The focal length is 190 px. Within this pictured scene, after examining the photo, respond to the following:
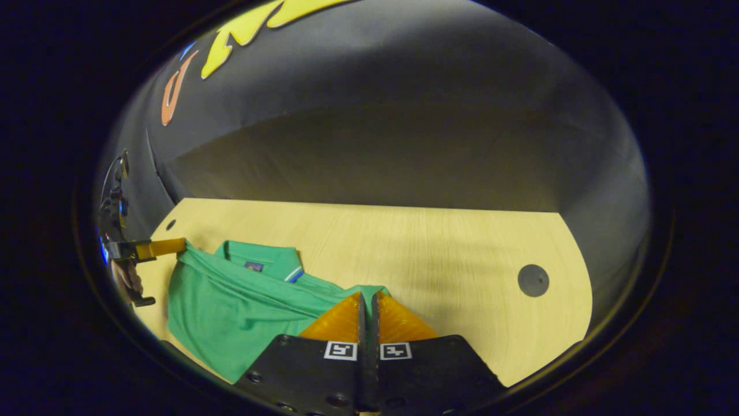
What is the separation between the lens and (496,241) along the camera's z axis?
20.1cm

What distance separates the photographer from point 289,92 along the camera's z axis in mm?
142

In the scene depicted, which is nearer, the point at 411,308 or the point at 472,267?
the point at 411,308

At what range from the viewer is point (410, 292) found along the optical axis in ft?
0.56

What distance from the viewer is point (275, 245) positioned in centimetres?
23.8

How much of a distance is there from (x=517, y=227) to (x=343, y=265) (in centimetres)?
25.4

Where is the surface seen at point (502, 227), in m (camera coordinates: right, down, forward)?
(0.188, 0.024, 0.216)

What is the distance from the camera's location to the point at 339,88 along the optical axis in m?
0.14

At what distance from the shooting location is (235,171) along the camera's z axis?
26.5cm

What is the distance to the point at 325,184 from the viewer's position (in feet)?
0.86

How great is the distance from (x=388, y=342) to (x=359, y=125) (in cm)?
20.4

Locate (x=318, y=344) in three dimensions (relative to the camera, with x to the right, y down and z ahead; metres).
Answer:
(-0.023, 0.067, 0.061)

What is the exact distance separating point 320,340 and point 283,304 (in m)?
0.12

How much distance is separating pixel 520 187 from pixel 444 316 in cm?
21.0

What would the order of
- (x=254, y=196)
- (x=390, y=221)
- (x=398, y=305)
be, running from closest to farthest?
1. (x=398, y=305)
2. (x=390, y=221)
3. (x=254, y=196)

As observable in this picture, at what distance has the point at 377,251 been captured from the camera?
0.711 feet

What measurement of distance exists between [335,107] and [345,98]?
0.01 meters

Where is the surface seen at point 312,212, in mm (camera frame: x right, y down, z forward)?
(-95, -1, 288)

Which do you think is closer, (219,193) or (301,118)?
(301,118)

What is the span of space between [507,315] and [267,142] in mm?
371

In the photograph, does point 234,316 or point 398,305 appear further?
point 234,316

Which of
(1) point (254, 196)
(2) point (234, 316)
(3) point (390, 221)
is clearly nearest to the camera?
(2) point (234, 316)

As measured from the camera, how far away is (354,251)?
0.22 metres
